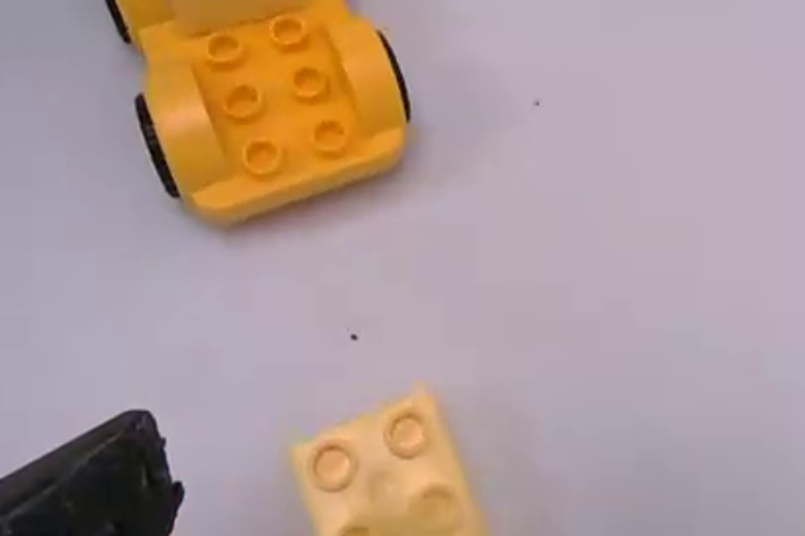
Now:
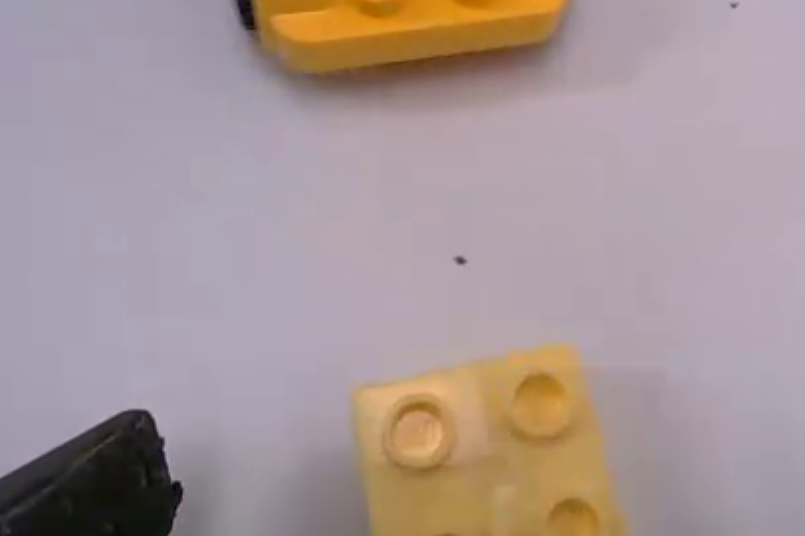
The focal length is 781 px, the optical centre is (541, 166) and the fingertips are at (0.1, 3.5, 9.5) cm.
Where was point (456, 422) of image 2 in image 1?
[355, 453]
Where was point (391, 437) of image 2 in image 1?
[315, 469]
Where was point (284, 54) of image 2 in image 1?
[203, 214]
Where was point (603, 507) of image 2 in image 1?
[454, 490]
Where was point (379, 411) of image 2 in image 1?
[304, 455]
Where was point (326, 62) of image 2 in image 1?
[234, 216]
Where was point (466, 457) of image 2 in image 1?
[364, 474]
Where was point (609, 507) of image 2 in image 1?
[458, 490]
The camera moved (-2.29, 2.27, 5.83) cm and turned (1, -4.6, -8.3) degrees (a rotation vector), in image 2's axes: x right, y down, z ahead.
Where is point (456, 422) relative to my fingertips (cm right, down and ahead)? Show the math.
In image 1: (355, 453)
Lens distortion: small
Corrected for the turn = (355, 453) rotated by (-1, 4.6, 8.3) degrees = (379, 438)
Disparity in x = 379 - 456 = -77 px
Pixels from centre = 379 - 541 = -162 px
Depth = (focal length * move right - pixels from centre * move ahead) / disparity = (781 * (-2.29) - (-162) * 5.83) / (-77) = (-1788.49 - (-944.46)) / (-77) = -844.03 / (-77) = 11.0 cm
Right of the camera = (x - centre x) * depth / focal length = (456 - 541) * 11.0 / 781 = -1.2 cm
Down from the camera = (y - centre y) * depth / focal length = (422 - 166) * 11.0 / 781 = 3.6 cm
From the fingertips = (right, down, depth) - fingertips = (-1.2, 3.6, 11.0) - (0.1, 3.5, 9.5) = (-1.3, 0.1, 1.5) cm
Is that point where the fingertips would close? maybe
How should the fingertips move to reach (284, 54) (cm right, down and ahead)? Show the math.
In image 1: (203, 214)
Lens distortion: small
Corrected for the turn = (203, 214) rotated by (-1, 4.6, 8.3) degrees = (270, 183)
Disparity in y = 183 - 54 = 129 px
Pixels from centre = 183 - 166 = 17 px
Depth = (focal length * move down - pixels from centre * move ahead) / disparity = (781 * 2.27 - 17 * 5.83) / 129 = (1772.87 - 99.11) / 129 = 1673.76 / 129 = 13.0 cm
Right of the camera = (x - centre x) * depth / focal length = (284 - 541) * 13.0 / 781 = -4.3 cm
Down from the camera = (y - centre y) * depth / focal length = (54 - 166) * 13.0 / 781 = -1.9 cm
From the fingertips = (right, down, depth) - fingertips = (-4.3, -1.9, 13.0) - (0.1, 3.5, 9.5) = (-4.4, -5.4, 3.5) cm
Is that point where the fingertips would close? no
